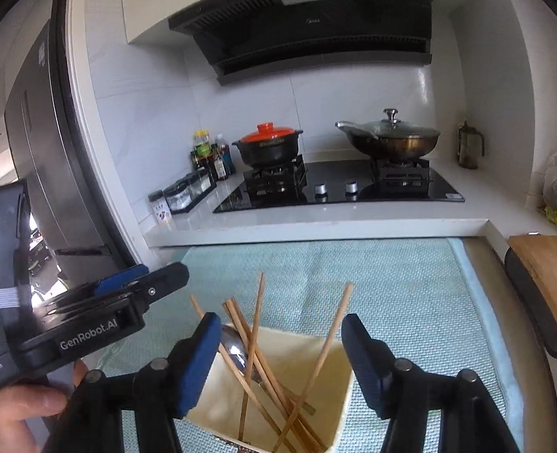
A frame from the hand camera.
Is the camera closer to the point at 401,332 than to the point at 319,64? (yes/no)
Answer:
Yes
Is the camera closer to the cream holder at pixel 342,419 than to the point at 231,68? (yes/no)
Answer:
Yes
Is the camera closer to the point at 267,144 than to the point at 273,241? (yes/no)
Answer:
No
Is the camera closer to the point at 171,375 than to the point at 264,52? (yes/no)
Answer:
Yes
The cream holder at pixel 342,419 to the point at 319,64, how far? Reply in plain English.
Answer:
Measured point to point, the cream holder at pixel 342,419 and the point at 319,64 are 1025 mm apart.
